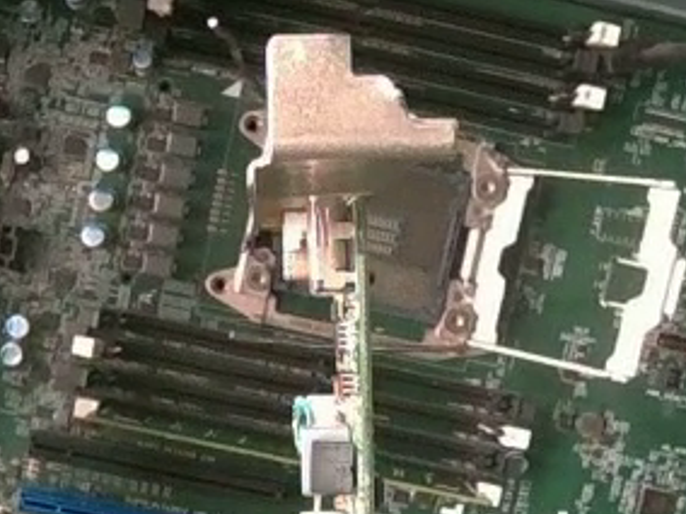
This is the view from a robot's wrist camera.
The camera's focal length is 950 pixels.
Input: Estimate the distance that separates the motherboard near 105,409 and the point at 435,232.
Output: 12.8 cm
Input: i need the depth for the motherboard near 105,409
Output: 31.1 cm
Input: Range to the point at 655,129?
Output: 34.2 cm
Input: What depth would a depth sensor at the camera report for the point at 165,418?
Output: 32.1 cm
